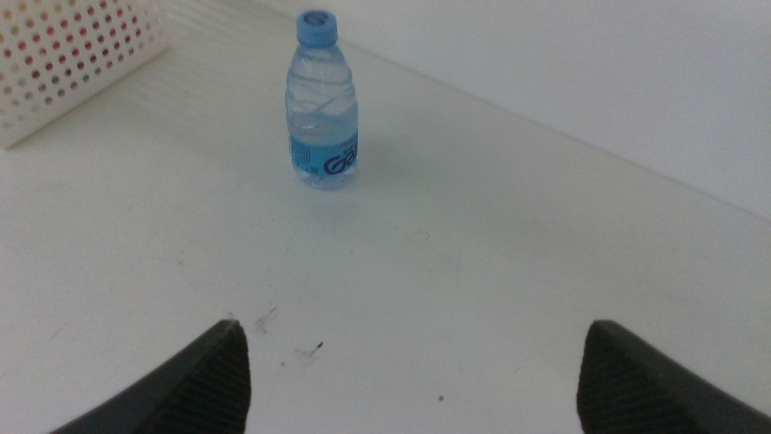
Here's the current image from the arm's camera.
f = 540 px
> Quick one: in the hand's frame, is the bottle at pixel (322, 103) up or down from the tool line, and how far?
0.6 centimetres up.
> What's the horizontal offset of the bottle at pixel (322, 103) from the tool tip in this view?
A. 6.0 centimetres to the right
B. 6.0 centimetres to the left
B
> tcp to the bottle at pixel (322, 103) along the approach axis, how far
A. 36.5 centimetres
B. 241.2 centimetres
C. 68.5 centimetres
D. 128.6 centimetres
A
